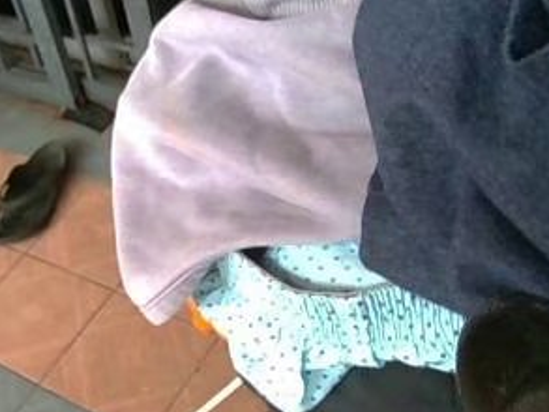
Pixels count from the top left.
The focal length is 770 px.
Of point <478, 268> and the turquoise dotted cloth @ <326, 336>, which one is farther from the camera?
the turquoise dotted cloth @ <326, 336>

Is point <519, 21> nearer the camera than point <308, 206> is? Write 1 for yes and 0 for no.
1

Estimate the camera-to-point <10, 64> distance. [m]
roughly 1.329 m

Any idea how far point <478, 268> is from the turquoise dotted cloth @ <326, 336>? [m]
roughly 0.081 m

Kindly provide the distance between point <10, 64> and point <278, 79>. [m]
roughly 1.162 m

